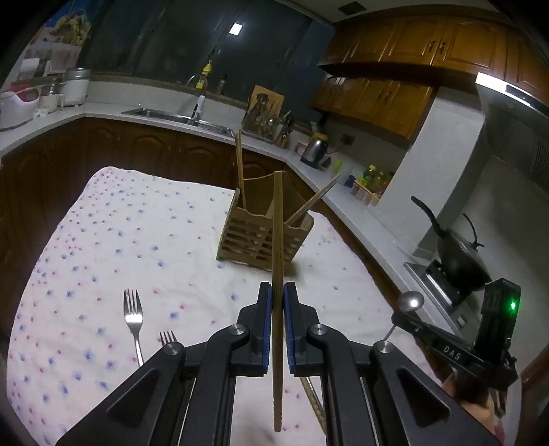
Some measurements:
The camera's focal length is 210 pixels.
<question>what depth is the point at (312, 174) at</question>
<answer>About 1.25 metres.</answer>
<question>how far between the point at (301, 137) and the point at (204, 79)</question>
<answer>About 1.04 metres.</answer>
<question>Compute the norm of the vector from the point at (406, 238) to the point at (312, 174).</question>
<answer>About 0.67 metres.</answer>
